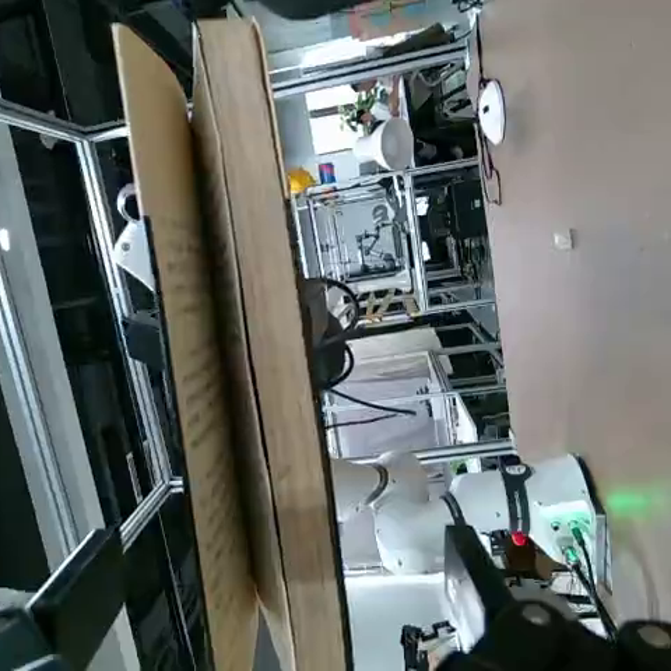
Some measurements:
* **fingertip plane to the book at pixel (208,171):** 6.6 cm.
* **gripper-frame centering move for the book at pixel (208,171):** Left by 3.4 cm, up by 11.2 cm.
